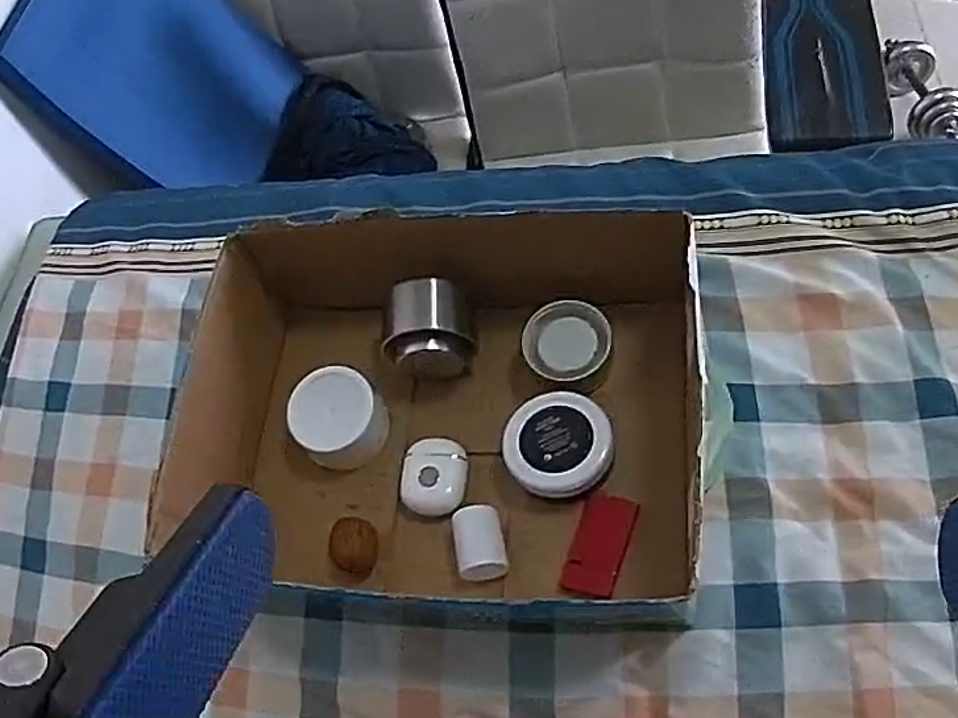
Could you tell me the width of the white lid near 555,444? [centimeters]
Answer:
It's about 7.4 cm across.
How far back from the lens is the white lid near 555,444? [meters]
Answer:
Estimated at 0.530 m.
